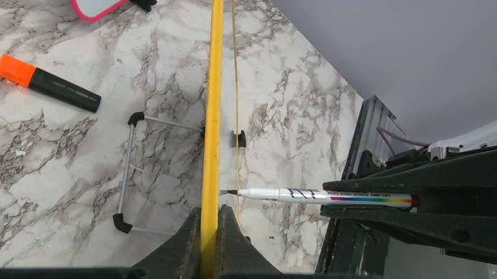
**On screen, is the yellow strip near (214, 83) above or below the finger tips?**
The yellow strip near (214, 83) appears above the finger tips in the picture.

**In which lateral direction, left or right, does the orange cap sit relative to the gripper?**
The lateral correction needed for the orange cap is to the left.

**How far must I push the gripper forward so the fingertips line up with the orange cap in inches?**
The along-axis distance from the fingertips to the orange cap works out to 8.5 inches.

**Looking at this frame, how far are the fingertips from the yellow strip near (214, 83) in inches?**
The separation between the fingertips and the yellow strip near (214, 83) measures 2.4 inches.

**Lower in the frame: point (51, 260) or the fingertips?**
In the frame, point (51, 260) appears lower than the fingertips.

